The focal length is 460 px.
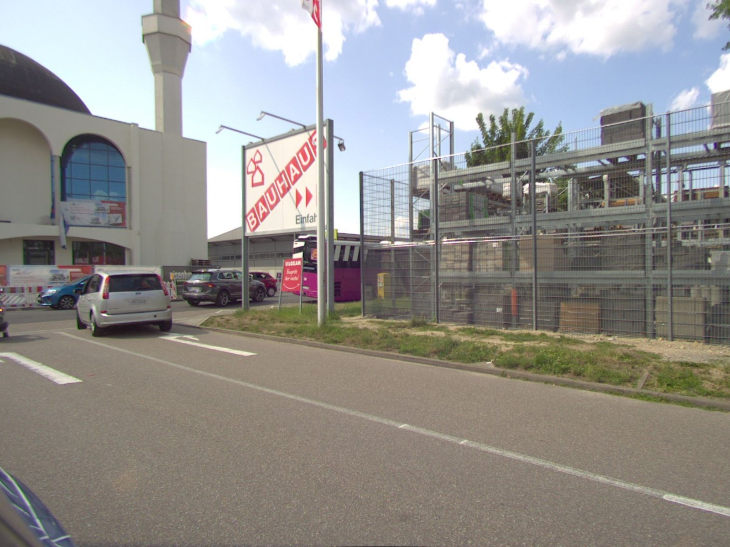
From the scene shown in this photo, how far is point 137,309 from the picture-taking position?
1101 cm

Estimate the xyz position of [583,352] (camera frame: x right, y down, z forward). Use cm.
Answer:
(344, 121, 701)

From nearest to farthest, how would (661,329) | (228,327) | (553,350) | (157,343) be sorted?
1. (553,350)
2. (661,329)
3. (157,343)
4. (228,327)

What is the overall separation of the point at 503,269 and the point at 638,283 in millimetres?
2955

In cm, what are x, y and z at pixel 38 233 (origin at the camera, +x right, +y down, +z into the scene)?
(-2007, -241, 2901)

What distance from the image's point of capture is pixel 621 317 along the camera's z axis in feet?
29.4

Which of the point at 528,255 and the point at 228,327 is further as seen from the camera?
the point at 228,327

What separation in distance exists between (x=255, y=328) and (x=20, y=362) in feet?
15.9

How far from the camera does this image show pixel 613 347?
296 inches

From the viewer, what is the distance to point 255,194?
14.9 meters

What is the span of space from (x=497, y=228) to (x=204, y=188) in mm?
31672

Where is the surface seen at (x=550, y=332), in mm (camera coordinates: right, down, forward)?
(3942, 1205, 9492)

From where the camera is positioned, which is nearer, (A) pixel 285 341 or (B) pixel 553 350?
(B) pixel 553 350

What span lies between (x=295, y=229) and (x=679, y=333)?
31.9ft

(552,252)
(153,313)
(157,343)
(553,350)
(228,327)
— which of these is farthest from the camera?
(228,327)

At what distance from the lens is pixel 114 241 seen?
3214 centimetres

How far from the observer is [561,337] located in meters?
8.85

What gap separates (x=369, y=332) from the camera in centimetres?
1008

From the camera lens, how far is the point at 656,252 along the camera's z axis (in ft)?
27.6

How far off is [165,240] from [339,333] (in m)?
28.4

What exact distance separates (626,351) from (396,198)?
27.5 feet

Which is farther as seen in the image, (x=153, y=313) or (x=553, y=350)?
(x=153, y=313)

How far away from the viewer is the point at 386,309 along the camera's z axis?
1416cm
